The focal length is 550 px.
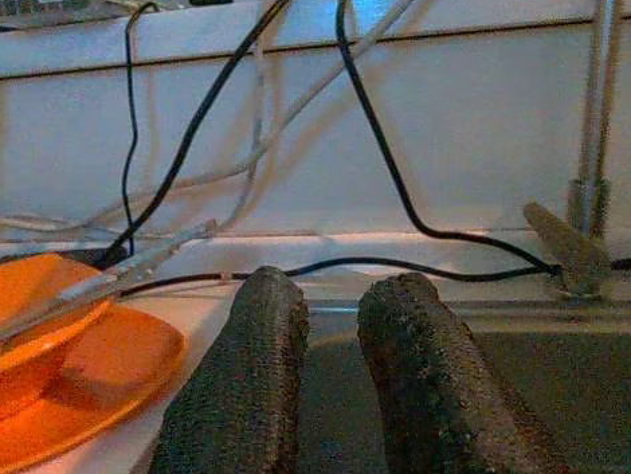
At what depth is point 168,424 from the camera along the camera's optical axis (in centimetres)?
6.7

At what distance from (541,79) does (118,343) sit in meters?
0.358

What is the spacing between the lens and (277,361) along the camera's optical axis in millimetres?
72

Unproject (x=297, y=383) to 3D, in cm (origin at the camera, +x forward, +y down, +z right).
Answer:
(7.5, 2.1, -0.3)

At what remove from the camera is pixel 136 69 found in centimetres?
44.8

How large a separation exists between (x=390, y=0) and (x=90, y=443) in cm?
34.3

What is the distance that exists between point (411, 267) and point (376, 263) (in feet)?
0.098

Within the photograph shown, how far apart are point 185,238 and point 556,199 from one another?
287mm

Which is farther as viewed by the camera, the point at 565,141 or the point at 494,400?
the point at 565,141

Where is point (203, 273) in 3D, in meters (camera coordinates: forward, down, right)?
(0.485, 0.033, -0.102)

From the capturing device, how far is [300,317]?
92mm

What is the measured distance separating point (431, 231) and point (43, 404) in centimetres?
27.5

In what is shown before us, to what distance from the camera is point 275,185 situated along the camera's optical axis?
0.460 meters

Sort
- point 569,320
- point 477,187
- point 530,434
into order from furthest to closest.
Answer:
point 477,187 → point 569,320 → point 530,434

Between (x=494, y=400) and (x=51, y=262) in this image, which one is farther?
(x=51, y=262)

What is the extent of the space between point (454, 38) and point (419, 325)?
1.221 ft

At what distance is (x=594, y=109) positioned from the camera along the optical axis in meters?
0.362

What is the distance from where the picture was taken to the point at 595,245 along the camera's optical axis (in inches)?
14.12

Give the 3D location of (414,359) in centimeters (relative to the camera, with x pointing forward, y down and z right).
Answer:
(7.8, 1.8, 1.4)

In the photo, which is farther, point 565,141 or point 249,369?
point 565,141

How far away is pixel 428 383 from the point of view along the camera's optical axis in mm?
71

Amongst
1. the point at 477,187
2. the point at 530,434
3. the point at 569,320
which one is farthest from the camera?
the point at 477,187

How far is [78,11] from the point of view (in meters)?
0.407
